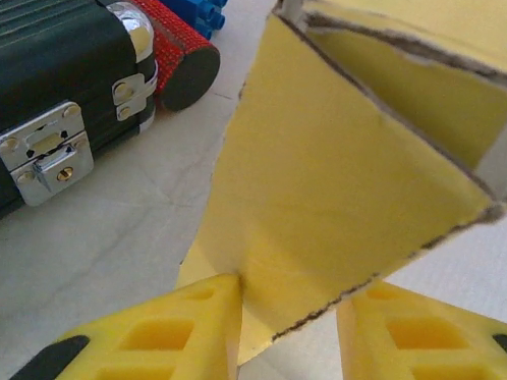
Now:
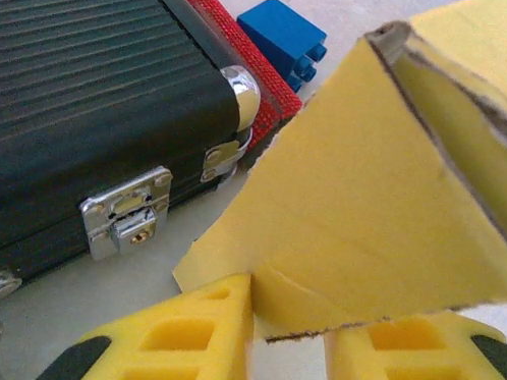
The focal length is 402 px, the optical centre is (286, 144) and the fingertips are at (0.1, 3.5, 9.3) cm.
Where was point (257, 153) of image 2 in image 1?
[173, 93]
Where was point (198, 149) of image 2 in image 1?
[102, 82]
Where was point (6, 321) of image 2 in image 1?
out of view
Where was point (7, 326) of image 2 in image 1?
out of view
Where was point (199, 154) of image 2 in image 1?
[105, 88]
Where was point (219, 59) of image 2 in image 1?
out of view
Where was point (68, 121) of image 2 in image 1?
out of view
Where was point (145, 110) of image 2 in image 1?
[35, 50]
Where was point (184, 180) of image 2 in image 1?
[99, 119]
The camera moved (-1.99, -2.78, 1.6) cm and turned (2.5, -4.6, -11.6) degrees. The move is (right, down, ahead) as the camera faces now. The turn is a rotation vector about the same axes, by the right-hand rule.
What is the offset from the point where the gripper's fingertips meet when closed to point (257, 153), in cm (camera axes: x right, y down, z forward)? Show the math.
In image 1: (173, 93)
Lens distortion: small
Without the rotation = (173, 93) rotated by (-2.5, 4.6, 11.6) degrees = (218, 93)
Parallax in y = 93 - 153 = -60 px
Pixels from centre = 93 - 144 = -51 px
Depth = (focal length × move down - pixels from centre × move ahead) / parallax = (402 × (-2.78) - (-51) × 1.6) / (-60) = (-1117.56 - (-81.6)) / (-60) = -1035.96 / (-60) = 17.3 cm
Right of the camera = (x - centre x) × depth / focal length = (257 - 286) × 17.3 / 402 = -1.2 cm
Down from the camera = (y - centre y) × depth / focal length = (153 - 144) × 17.3 / 402 = 0.4 cm
Offset = (right, down, depth) - fingertips = (-1.2, 0.4, 17.3) - (0.1, 3.5, 9.3) = (-1.3, -3.1, 8.0) cm
Would closing now pinch that exact spot? no
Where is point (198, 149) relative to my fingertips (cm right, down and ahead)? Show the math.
In image 1: (102, 82)
Lens distortion: small
Without the rotation = (102, 82) rotated by (-2.5, 4.6, 11.6) degrees = (154, 70)
Parallax in y = 70 - 149 = -79 px
Pixels from centre = 70 - 144 = -74 px
Depth = (focal length × move down - pixels from centre × move ahead) / parallax = (402 × (-2.78) - (-74) × 1.6) / (-79) = (-1117.56 - (-118.4)) / (-79) = -999.16 / (-79) = 12.6 cm
Right of the camera = (x - centre x) × depth / focal length = (198 - 286) × 12.6 / 402 = -2.8 cm
Down from the camera = (y - centre y) × depth / focal length = (149 - 144) × 12.6 / 402 = 0.2 cm
Offset = (right, down, depth) - fingertips = (-2.8, 0.2, 12.6) - (0.1, 3.5, 9.3) = (-2.9, -3.3, 3.3) cm
Would closing now pinch that exact spot? no
